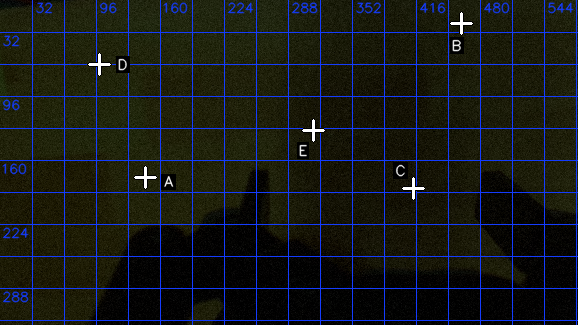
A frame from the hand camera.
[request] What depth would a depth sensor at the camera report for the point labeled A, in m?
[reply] approx. 0.404 meters
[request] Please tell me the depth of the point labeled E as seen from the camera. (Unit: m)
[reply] approx. 0.363 meters
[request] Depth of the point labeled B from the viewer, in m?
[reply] approx. 0.327 meters
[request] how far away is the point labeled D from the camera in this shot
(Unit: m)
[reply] approx. 0.399 meters
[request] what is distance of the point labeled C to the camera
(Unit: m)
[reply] approx. 0.351 meters
